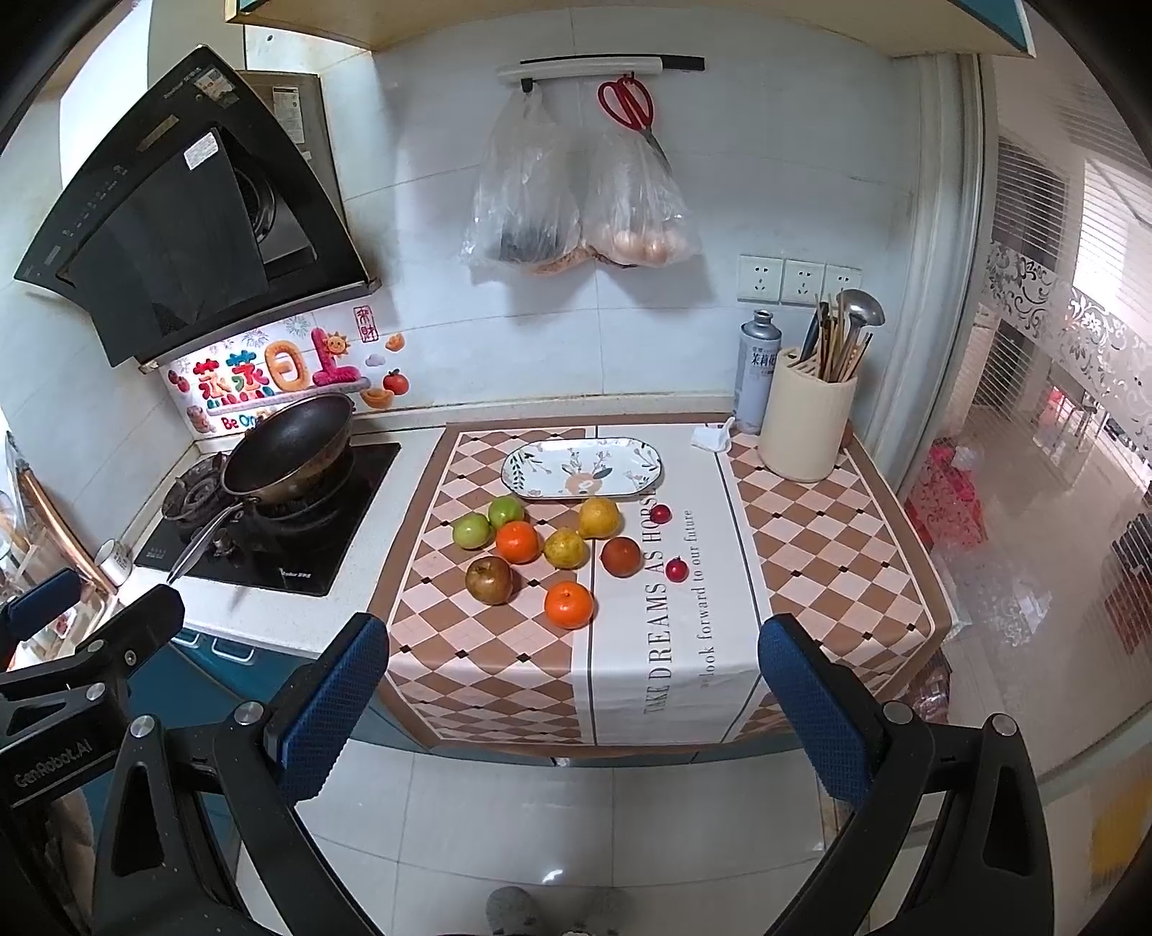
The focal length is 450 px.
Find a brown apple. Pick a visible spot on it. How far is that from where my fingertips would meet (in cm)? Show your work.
Where the fingertips would meet: at (576, 611), depth ≈ 12.9 cm
Brown apple: at (489, 580), depth ≈ 56.9 cm
Ahead = object depth − fingertip depth = 56.9 − 12.9 = 44.0 cm
Right of the fingertips ≈ -11.1 cm
Down from the fingertips ≈ 8.4 cm
Total distance = √(ahead² + right² + down²) = √(44.0² + (-11.1)² + 8.4²) = 46.1 cm
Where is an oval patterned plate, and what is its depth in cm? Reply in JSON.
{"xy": [581, 470], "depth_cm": 78.1}
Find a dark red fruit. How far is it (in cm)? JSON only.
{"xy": [621, 556], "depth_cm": 59.4}
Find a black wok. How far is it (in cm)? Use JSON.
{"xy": [287, 451], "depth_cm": 80.1}
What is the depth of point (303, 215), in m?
0.514
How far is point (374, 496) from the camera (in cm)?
78.8
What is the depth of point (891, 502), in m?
0.657
